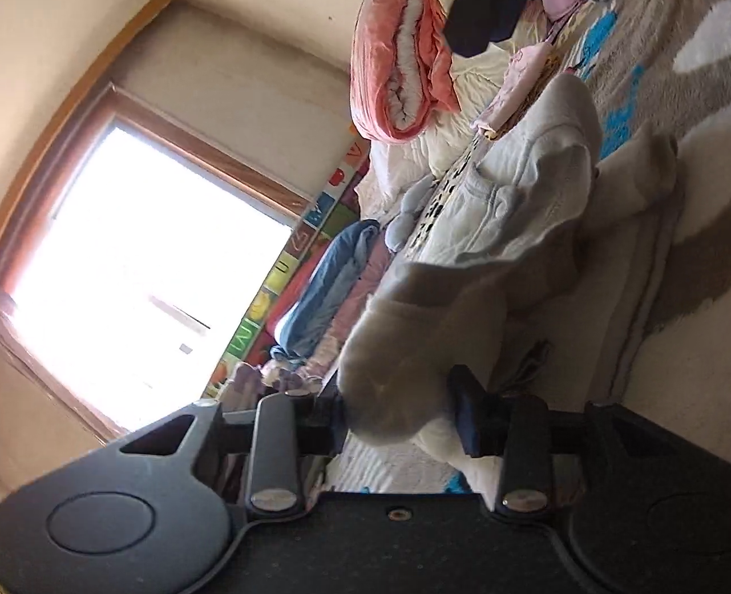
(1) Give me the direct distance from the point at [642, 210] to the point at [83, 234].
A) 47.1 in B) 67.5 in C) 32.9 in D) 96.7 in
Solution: D
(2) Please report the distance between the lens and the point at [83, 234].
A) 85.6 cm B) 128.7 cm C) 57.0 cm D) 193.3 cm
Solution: D
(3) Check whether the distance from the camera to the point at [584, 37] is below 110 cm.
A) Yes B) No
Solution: A
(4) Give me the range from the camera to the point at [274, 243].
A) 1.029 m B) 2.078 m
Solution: B
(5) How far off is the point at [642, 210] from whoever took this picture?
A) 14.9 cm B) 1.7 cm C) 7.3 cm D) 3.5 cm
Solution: A
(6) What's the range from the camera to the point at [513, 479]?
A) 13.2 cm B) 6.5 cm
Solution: B
